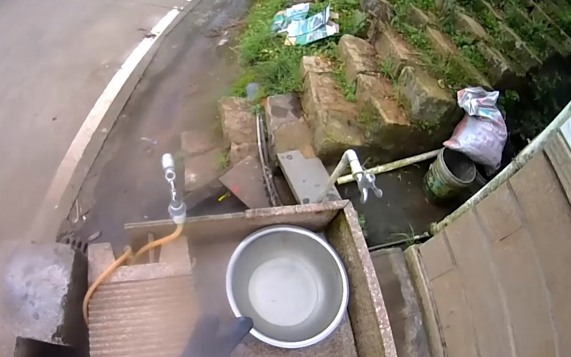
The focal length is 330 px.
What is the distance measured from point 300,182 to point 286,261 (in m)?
1.06

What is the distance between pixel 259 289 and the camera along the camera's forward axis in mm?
964

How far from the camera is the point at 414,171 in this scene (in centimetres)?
235.7

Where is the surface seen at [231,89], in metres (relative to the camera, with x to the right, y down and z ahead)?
(-0.431, -0.763, 2.703)

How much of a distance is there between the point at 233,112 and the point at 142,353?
2035mm

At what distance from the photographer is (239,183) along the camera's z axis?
2203mm

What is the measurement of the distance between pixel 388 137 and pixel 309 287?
1.46 m

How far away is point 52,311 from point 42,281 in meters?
0.08

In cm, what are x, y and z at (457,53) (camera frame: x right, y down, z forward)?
(136.8, -97.5, 215.1)

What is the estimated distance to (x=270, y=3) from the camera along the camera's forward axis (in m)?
3.35

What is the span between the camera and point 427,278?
156.1 cm

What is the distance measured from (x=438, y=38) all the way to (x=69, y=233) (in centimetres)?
312.8

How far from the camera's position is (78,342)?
606 mm

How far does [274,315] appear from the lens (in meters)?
0.94

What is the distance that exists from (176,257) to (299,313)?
0.41 meters

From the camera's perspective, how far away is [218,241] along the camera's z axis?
0.96 metres

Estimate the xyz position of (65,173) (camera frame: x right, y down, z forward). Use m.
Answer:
(-1.591, -0.076, 2.015)

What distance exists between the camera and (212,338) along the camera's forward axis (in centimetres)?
87.8
